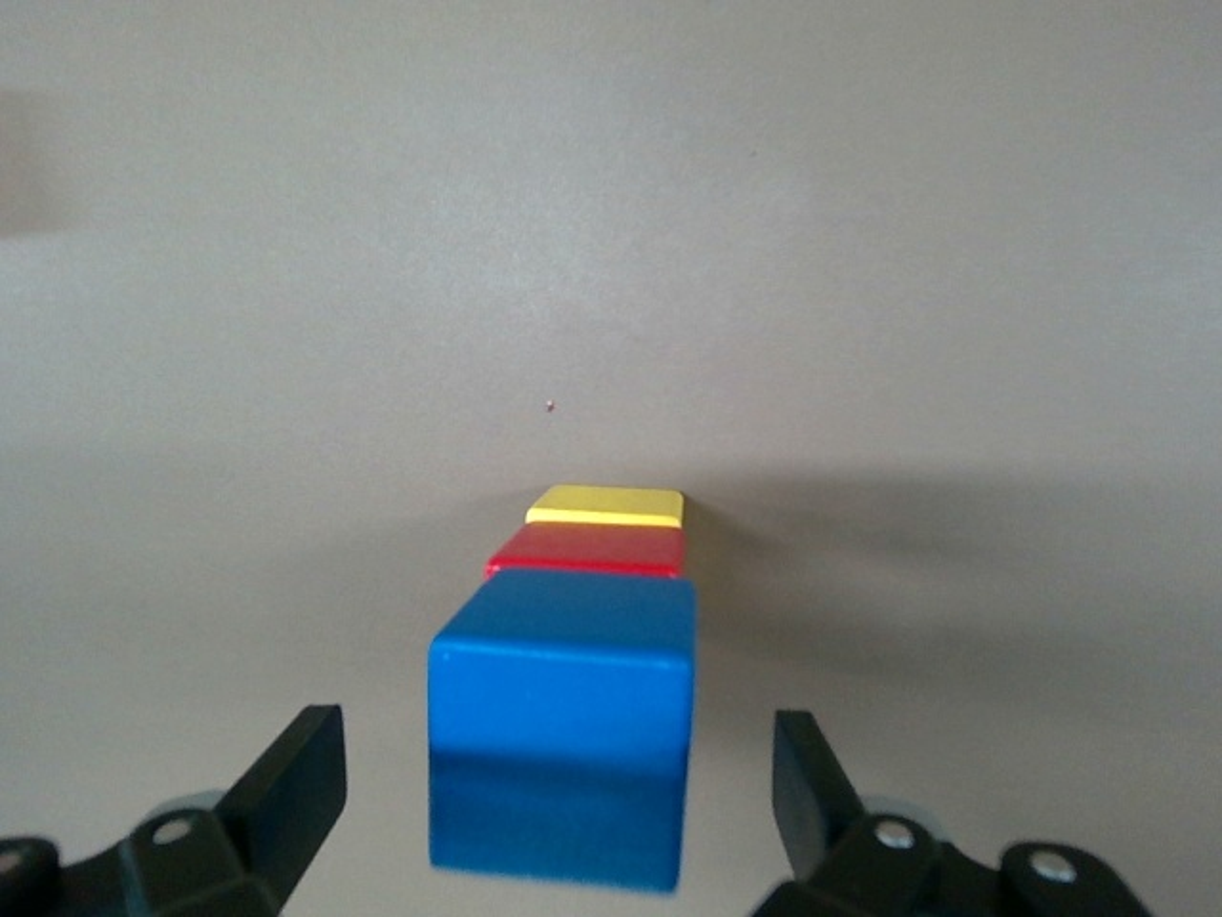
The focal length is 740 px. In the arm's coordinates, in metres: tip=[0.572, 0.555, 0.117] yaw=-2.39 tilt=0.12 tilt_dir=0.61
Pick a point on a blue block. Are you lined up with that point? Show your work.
Blue block: pixel (558, 660)
Where the gripper would land: (567, 730)
Error right in the image ≈ 0.005 m
Error up in the image ≈ 0.028 m
Image right, in the arm's axes = (cos(yaw), sin(yaw)) = (cos(-2.39), sin(-2.39)) = (-0.731, -0.683)
Image up, in the arm's axes = (-sin(yaw), cos(yaw)) = (0.683, -0.731)
Move = error right × image right + error up × image up = 0.005 × (-0.731, -0.683) + 0.028 × (0.683, -0.731) = (0.015, -0.024) m
New position = tip + move = (0.572, 0.555) + (0.015, -0.024) = (0.587, 0.531) m
Length of the move = √(0.015² + (-0.024)²) = 0.028 m
Lined up (within 0.02 m)? 0.028 ≥ 0.02, so no
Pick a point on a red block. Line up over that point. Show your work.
Red block: pixel (583, 554)
Where the gripper would land: (567, 730)
Error right in the image ≈ 0.002 m
Error up in the image ≈ 0.035 m
Image right, in the arm's axes = (cos(yaw), sin(yaw)) = (cos(-2.39), sin(-2.39)) = (-0.731, -0.683)
Image up, in the arm's axes = (-sin(yaw), cos(yaw)) = (0.683, -0.731)
Move = error right × image right + error up × image up = 0.002 × (-0.731, -0.683) + 0.035 × (0.683, -0.731) = (0.022, -0.027) m
New position = tip + move = (0.572, 0.555) + (0.022, -0.027) = (0.594, 0.528) m
Length of the move = √(0.022² + (-0.027)²) = 0.035 m
Lined up before the move (within 0.02 m)? 0.035 ≥ 0.02, so no
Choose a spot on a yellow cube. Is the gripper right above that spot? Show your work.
Yellow cube: pixel (606, 505)
Where the gripper would land: (567, 730)
Error right in the image ≈ -0.002 m
Error up in the image ≈ 0.036 m
Image right, in the arm's axes = (cos(yaw), sin(yaw)) = (cos(-2.39), sin(-2.39)) = (-0.731, -0.683)
Image up, in the arm's axes = (-sin(yaw), cos(yaw)) = (0.683, -0.731)
Move = error right × image right + error up × image up = -0.002 × (-0.731, -0.683) + 0.036 × (0.683, -0.731) = (0.026, -0.025) m
New position = tip + move = (0.572, 0.555) + (0.026, -0.025) = (0.598, 0.530) m
Length of the move = √(0.026² + (-0.025)²) = 0.036 m
Lined up (within 0.02 m)? 0.036 ≥ 0.02, so no
